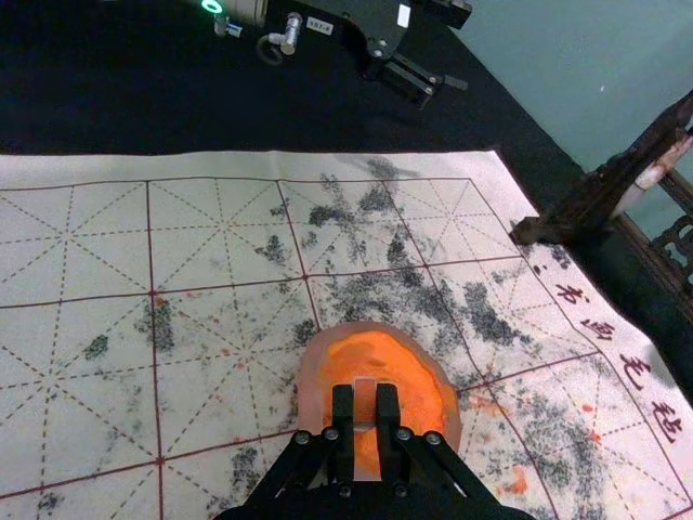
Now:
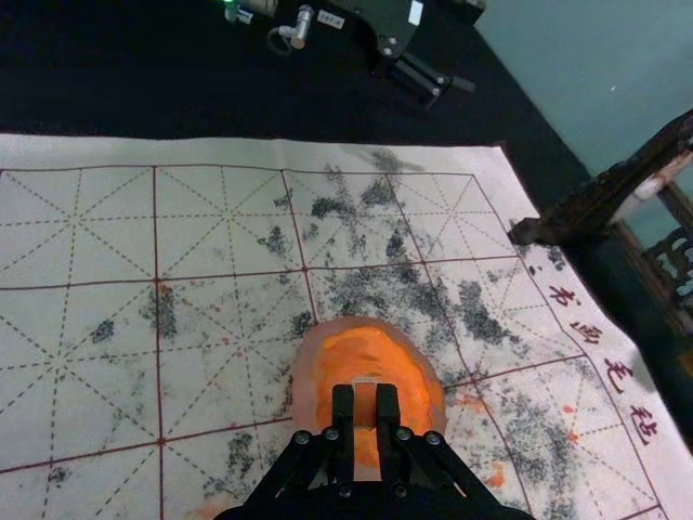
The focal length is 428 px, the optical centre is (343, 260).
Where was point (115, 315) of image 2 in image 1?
[109, 330]
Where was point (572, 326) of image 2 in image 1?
[583, 324]
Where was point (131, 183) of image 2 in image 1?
[124, 198]
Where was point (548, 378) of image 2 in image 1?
[563, 377]
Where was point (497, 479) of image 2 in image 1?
[520, 485]
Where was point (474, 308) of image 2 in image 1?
[481, 309]
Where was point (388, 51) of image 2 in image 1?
[378, 53]
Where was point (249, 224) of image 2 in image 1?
[246, 234]
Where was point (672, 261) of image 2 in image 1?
[681, 249]
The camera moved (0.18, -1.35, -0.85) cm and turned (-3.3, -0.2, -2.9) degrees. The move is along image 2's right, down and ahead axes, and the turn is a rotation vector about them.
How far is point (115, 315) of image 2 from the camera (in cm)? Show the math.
Same point in image 1: (109, 330)
Lens distortion: small
Without the rotation = (109, 330) rotated by (3.3, 0.2, 2.9) degrees = (110, 293)
Parallax in y = 293 - 315 = -22 px
Pixels from centre = 293 - 260 = 33 px
Depth = (focal length · move down - pixels from centre · move ahead) / parallax = (428 · (-1.35) - 33 · (-0.85)) / (-22) = (-577.8 - (-28.05)) / (-22) = -549.75 / (-22) = 25.0 cm
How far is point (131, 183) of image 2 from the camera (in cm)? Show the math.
Same point in image 1: (124, 198)
Lens distortion: small
Without the rotation = (124, 198) rotated by (3.3, 0.2, 2.9) degrees = (128, 162)
Parallax in y = 162 - 183 = -21 px
Pixels from centre = 162 - 260 = -98 px
Depth = (focal length · move down - pixels from centre · move ahead) / parallax = (428 · (-1.35) - (-98) · (-0.85)) / (-21) = (-577.8 - 83.3) / (-21) = -661.1 / (-21) = 31.5 cm
